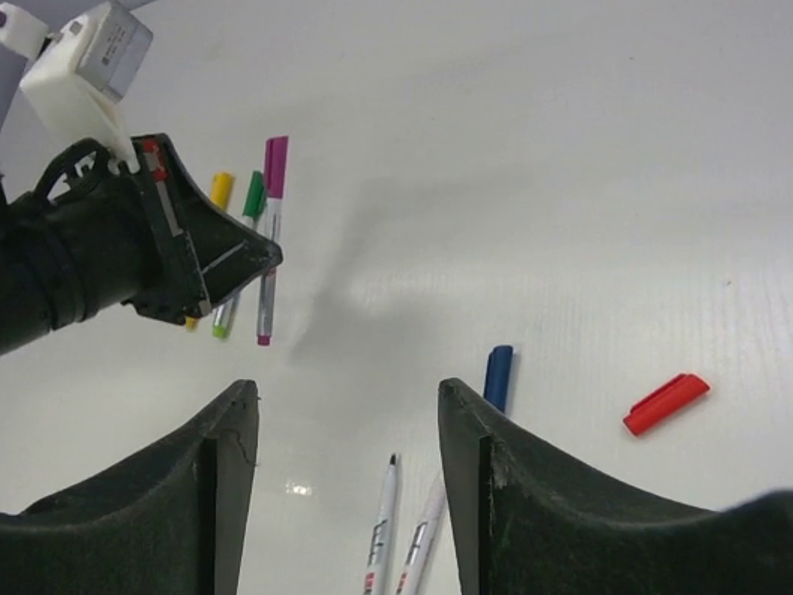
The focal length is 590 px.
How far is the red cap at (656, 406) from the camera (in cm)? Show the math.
Physical size ≈ 4.0 cm
Edges: (627, 425), (699, 379)
Size in the image = sqrt((699 - 627)^2 + (425 - 379)^2) = 85 px
Distance = focal length * physical size / size in the image = 590 * 4.0 / 85 = 27.8 cm
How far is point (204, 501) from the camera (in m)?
0.094
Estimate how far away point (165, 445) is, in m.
0.100
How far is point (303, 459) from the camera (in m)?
0.384
